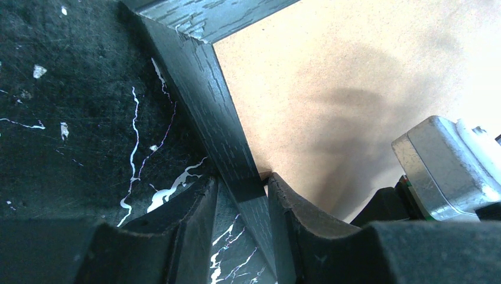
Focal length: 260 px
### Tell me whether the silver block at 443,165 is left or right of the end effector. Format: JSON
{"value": "right"}

